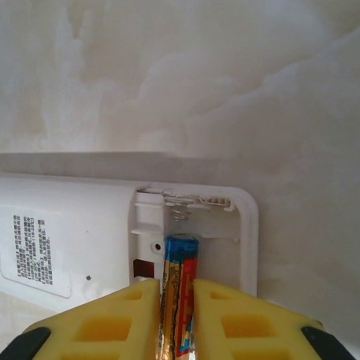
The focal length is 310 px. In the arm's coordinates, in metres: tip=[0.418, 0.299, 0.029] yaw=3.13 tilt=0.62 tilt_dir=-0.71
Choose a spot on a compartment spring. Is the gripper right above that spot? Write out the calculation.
Compartment spring: at (180, 210)
Spot straight below the gripper: (177, 294)
Error right in the image ~ -0.005 m
Error up in the image ~ 0.023 m
Image right, in the arm's axes = (cos(yaw), sin(yaw)) = (cos(3.13), sin(3.13)) = (-1.000, 0.012)
Image up, in the arm's axes = (-sin(yaw), cos(yaw)) = (-0.012, -1.000)
Move = error right * image right + error up * image up = -0.005 * (-1.000, 0.012) + 0.023 * (-0.012, -1.000) = (0.005, -0.023) m
Target = tip + move = (0.418, 0.299) + (0.005, -0.023) = (0.423, 0.276) m
Length of the move = sqrt(0.005**2 + (-0.023)**2) = 0.024 m
Lined up (within 0.02 m)? 0.024 >= 0.02, so no
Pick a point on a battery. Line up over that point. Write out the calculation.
Battery: at (180, 257)
Spot straight below the gripper: (177, 294)
Error right in the image ~ 0.002 m
Error up in the image ~ 0.012 m
Image right, in the arm's axes = (cos(yaw), sin(yaw)) = (cos(3.13), sin(3.13)) = (-1.000, 0.012)
Image up, in the arm's axes = (-sin(yaw), cos(yaw)) = (-0.012, -1.000)
Move = error right * image right + error up * image up = 0.002 * (-1.000, 0.012) + 0.012 * (-0.012, -1.000) = (-0.002, -0.012) m
Target = tip + move = (0.418, 0.299) + (-0.002, -0.012) = (0.416, 0.287) m
Length of the move = sqrt((-0.002)**2 + (-0.012)**2) = 0.012 m
Lined up to begin with (within 0.02 m)? 0.012 < 0.02, so yes
